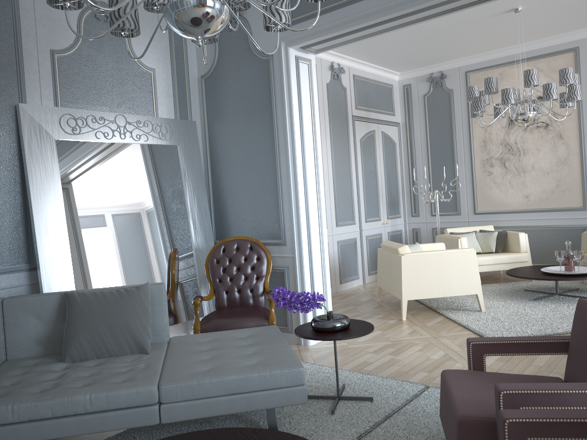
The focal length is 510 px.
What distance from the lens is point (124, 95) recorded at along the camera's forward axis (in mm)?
3781

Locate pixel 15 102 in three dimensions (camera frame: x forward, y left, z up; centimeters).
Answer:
(319, 174, 68)

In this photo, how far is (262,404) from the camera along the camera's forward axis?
2.09 m

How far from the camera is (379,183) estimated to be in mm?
6637

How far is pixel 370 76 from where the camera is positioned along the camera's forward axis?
259 inches

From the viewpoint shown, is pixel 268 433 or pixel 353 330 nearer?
pixel 268 433

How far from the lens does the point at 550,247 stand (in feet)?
19.7

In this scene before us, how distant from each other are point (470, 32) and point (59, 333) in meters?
4.91

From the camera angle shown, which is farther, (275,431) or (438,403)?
(438,403)

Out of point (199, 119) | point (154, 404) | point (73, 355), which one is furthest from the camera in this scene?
point (199, 119)

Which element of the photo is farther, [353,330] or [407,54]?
[407,54]

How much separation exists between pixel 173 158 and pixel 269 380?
237 centimetres

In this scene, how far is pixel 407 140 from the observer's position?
7081 mm

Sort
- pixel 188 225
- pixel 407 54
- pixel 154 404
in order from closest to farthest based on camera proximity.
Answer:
pixel 154 404
pixel 188 225
pixel 407 54

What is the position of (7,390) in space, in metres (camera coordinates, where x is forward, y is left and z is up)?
(2.08, 1.17, -0.73)

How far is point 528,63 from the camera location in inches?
238

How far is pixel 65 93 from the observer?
11.3 ft

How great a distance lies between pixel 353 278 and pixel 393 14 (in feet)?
11.6

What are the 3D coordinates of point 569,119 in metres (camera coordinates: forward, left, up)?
(5.80, -3.15, 1.05)

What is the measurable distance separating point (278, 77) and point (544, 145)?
3789 millimetres

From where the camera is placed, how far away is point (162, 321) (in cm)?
269

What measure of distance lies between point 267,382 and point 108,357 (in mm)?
861

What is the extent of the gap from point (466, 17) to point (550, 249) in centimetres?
290
